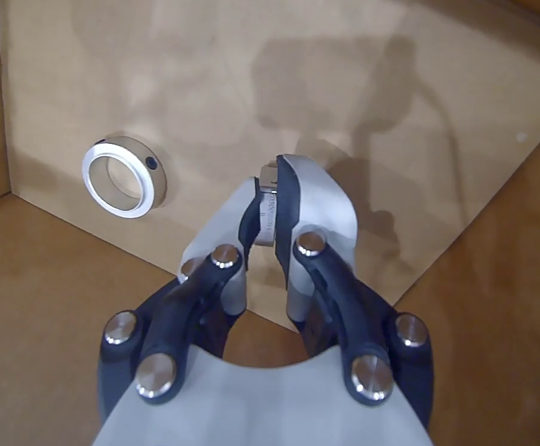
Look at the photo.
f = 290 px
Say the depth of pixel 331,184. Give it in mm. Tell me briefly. Seen from the camera, pixel 331,184 lies at a depth of 95 mm.
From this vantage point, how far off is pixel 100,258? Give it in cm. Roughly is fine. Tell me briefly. In this image, the depth of pixel 100,258 is roughly 21 cm.
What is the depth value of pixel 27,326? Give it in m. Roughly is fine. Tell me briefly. The distance from the camera to pixel 27,326 is 0.16 m.
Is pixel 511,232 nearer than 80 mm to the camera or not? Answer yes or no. No
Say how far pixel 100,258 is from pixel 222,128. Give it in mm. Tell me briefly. distance from pixel 100,258 to pixel 222,128 is roughly 136 mm
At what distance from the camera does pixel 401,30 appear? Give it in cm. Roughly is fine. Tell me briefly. Pixel 401,30 has a depth from the camera of 10 cm.
